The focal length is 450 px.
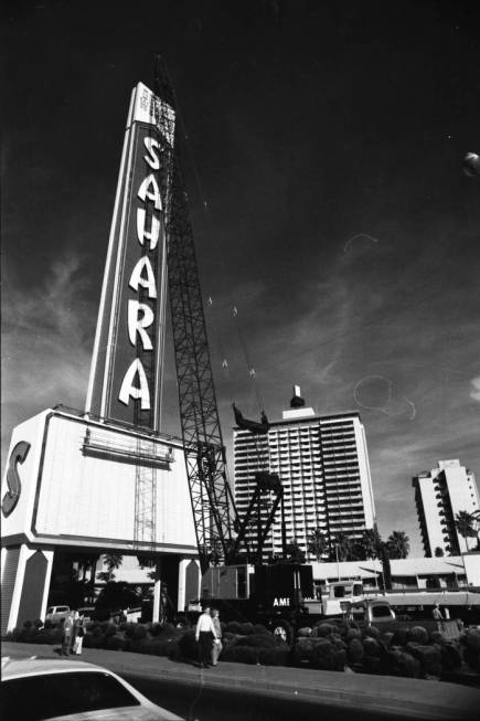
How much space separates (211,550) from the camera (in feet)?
143

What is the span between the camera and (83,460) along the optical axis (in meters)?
37.4

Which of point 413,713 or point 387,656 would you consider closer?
point 413,713

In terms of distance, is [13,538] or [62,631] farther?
[13,538]

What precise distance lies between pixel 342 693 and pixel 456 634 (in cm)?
1266

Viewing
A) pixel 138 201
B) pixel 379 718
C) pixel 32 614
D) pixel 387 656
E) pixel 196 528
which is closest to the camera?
pixel 379 718

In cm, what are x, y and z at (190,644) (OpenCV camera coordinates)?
(-207, 1183, 1872)

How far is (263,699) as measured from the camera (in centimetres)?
1202

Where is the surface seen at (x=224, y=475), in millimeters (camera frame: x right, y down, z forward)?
(-1551, 11521, 45031)

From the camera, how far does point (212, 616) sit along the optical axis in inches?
739

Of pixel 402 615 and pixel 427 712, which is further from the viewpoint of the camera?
pixel 402 615

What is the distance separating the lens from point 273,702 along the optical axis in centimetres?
1160

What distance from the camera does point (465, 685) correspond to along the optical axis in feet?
41.7

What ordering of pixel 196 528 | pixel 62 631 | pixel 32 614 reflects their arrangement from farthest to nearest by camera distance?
1. pixel 196 528
2. pixel 32 614
3. pixel 62 631

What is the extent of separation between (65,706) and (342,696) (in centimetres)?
1010

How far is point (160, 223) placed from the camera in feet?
178

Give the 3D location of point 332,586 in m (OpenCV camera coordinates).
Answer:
(6.02, 14.69, 29.12)

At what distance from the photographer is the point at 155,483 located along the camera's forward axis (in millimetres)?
42469

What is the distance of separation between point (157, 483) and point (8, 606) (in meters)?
14.9

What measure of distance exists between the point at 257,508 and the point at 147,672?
19116 millimetres

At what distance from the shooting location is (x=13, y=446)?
38.2m

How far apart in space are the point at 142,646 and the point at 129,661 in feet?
10.8

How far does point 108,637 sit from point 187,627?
556 cm
